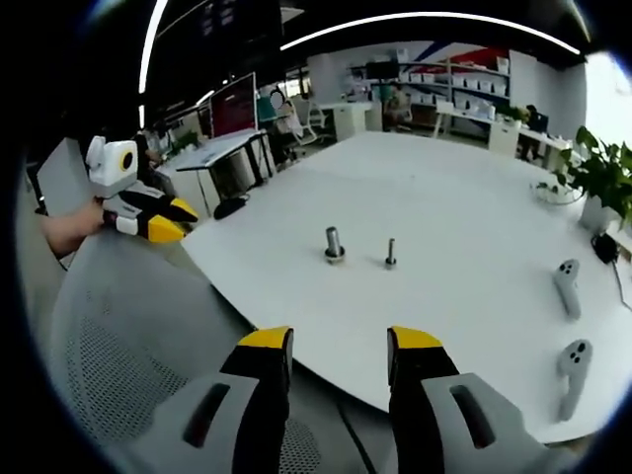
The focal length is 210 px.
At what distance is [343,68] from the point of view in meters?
4.179

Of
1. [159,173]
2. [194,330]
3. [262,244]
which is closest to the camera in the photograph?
[194,330]

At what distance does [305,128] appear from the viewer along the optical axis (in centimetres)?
269.3

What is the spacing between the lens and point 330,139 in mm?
3876

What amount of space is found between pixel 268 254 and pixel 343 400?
31.2 cm

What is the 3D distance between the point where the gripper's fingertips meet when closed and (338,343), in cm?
15.6

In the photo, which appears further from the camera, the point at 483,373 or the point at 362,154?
the point at 362,154

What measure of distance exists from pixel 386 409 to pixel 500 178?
784 mm

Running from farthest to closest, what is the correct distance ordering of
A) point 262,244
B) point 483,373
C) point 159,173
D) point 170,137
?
point 170,137, point 159,173, point 262,244, point 483,373

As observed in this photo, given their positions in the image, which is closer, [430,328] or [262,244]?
[430,328]

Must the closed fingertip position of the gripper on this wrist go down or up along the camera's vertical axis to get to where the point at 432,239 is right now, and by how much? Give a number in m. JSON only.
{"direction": "up", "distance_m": 0.052}

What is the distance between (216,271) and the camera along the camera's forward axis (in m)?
0.402

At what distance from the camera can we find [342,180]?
643mm

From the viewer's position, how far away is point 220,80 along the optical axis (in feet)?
12.273

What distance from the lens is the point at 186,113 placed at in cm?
382.7

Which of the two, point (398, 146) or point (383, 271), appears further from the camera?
point (398, 146)

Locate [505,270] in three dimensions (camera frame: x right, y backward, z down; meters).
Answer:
(0.322, -0.286, 0.060)

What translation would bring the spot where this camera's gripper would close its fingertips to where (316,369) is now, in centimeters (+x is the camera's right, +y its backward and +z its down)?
(-3.0, -10.2, 11.4)

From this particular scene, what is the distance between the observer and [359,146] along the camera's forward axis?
0.928 meters

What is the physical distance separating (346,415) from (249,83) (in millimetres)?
924

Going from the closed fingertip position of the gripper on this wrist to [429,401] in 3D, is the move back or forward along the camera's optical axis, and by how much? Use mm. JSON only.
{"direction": "back", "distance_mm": 88}

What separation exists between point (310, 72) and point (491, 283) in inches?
252.53

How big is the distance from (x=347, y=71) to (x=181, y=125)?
14.993ft

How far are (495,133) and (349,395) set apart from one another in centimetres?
303.8

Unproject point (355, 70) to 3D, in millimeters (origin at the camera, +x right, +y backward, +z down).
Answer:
(609, -4099, -4301)

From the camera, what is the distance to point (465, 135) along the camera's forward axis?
3.807m

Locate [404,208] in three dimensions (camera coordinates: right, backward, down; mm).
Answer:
(174, -476, -69)
